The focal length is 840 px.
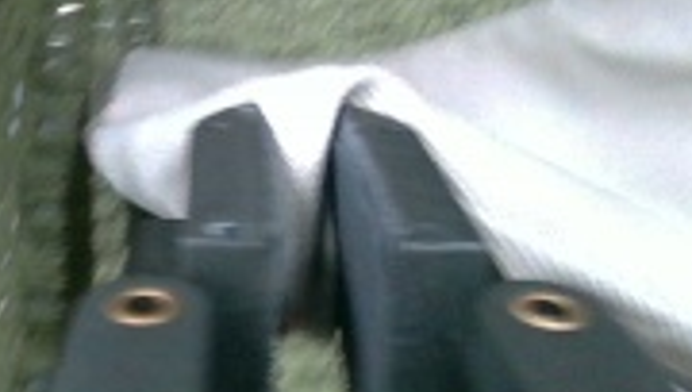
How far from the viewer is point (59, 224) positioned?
24.2cm

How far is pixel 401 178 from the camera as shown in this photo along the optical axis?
0.288ft

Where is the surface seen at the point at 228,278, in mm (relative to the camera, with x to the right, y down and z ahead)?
(-11, 8, 77)

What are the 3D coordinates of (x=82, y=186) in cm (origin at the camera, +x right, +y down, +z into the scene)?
(-8.1, -0.3, 24.9)

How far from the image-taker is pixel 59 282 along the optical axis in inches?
9.24

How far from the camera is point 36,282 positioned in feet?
0.766

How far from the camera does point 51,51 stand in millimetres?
266

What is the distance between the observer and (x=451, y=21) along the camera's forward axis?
0.918ft

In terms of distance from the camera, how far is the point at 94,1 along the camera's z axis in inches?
10.89

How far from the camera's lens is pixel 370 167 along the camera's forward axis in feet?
0.292

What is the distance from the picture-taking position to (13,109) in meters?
0.235

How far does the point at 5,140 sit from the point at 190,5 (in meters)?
0.085

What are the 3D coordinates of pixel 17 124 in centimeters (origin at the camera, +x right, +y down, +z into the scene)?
(-9.8, -2.1, 23.7)
